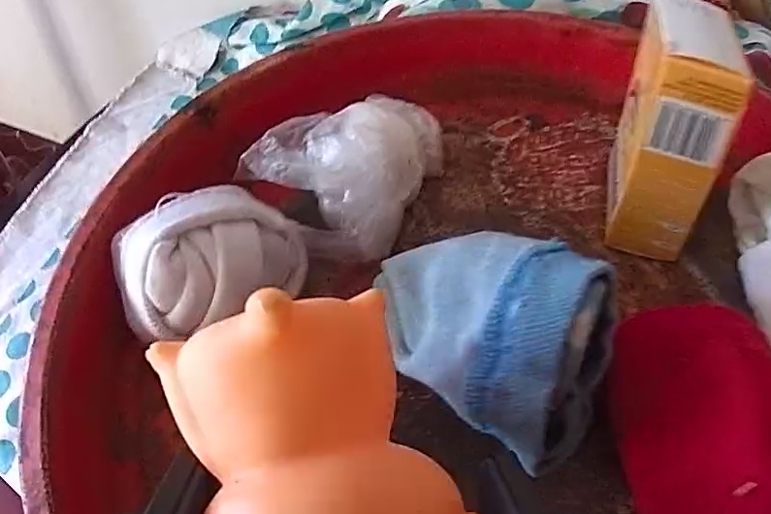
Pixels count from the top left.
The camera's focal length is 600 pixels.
Guess how far the red sock at <715, 447> is from the lens. Answer: 112 mm from the camera.
Guess how far the orange rubber toy at <317, 496> is from the lens. Answer: 90 mm from the camera.
Guess how far the grey sock roll at <206, 268> is from the lens. Answer: 167 mm from the camera.
Guess how far the round red tray at <46, 399> is from the lens. Answer: 149 mm from the camera.
Guess how far the upright yellow box at <676, 137> is from the lens. Answer: 160 mm from the camera.
Guess how far the crumpled plastic bag at <356, 166> is from the lens. Answer: 186 mm from the camera.
How far off is the blue sock at <501, 340> from whoever took this picture? Answer: About 139 mm.
Would a 30 mm slot accommodate the blue sock at <501, 340> widthwise? Answer: No
